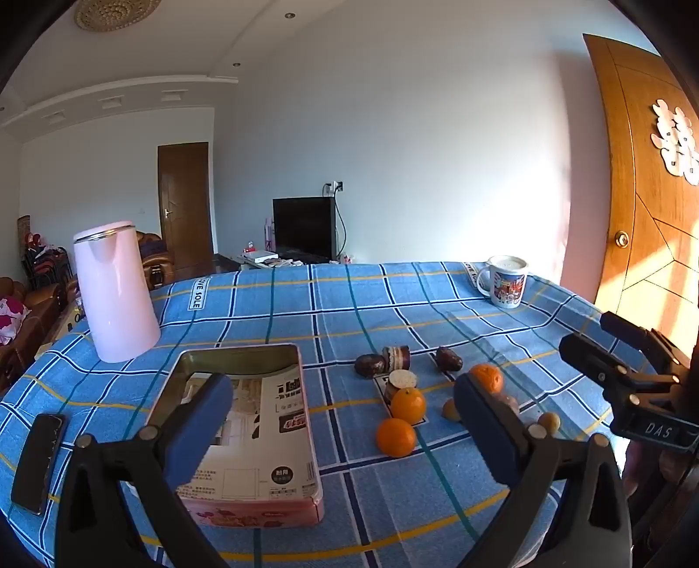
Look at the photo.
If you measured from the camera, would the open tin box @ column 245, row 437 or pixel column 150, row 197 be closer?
open tin box @ column 245, row 437
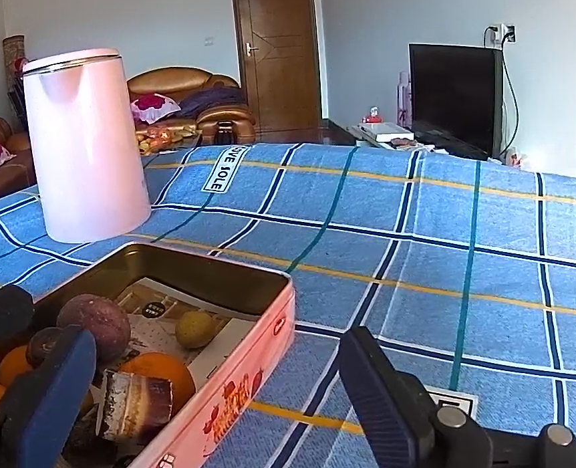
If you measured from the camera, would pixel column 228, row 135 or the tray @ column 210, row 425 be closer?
tray @ column 210, row 425
